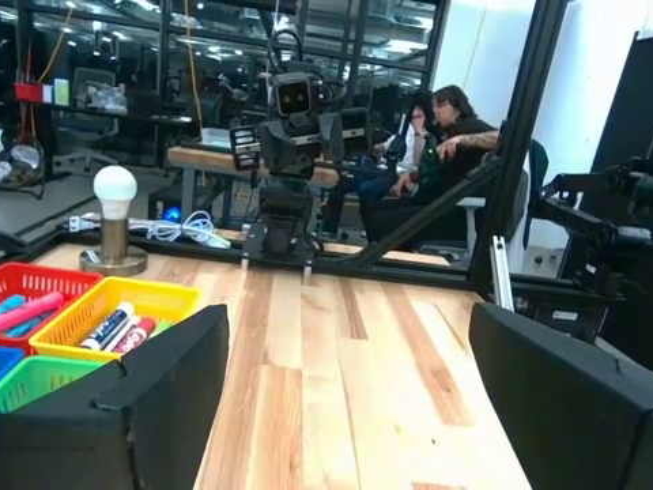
Which is nearer to the camera, would you say: the spot at pixel (472, 49) or the yellow basket located at (124, 327)?
Answer:
the yellow basket located at (124, 327)
How far into the scene is the spot at pixel (429, 66), counting from the camera?
Answer:
roughly 395 cm
How far does the camera sit from the spot at pixel (46, 21)?
Answer:
roughly 391 cm
What's the depth of the spot at pixel (202, 343) in this frame?
Answer:
roughly 8 cm
Give the 3D distance separating the spot at pixel (429, 66) and the yellow basket located at (124, 327).
Answer:
roughly 403 cm
Need depth of the spot at pixel (212, 357) from the camera.
Answer:
roughly 9 cm
Camera distance of the spot at pixel (0, 112)?
Answer:
roughly 411 cm
